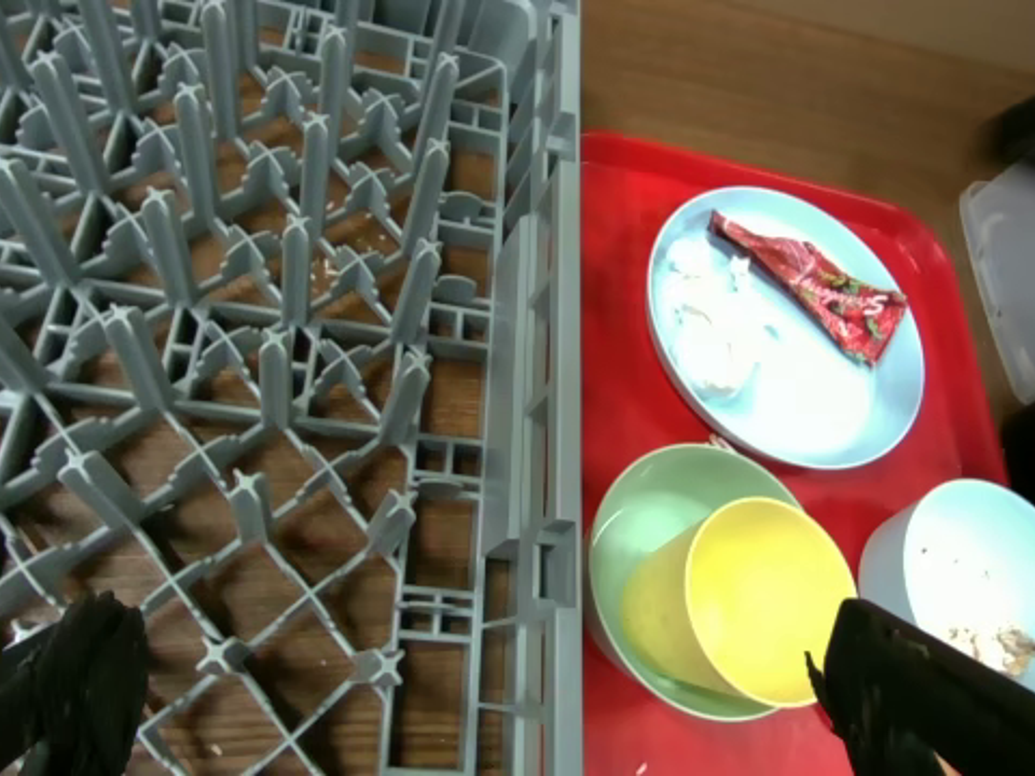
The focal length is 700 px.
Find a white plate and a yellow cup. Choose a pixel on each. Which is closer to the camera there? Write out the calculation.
White plate: pixel (822, 410), depth ≈ 41.1 cm
Yellow cup: pixel (736, 591), depth ≈ 32.1 cm
Depths: 32.1 < 41.1
Answer: yellow cup
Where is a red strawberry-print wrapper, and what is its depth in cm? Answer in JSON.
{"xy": [857, 311], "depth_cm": 43.4}
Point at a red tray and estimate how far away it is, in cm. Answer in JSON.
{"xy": [641, 175], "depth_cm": 45.2}
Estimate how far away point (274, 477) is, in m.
0.317
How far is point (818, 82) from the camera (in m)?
0.542
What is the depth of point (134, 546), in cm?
29.3
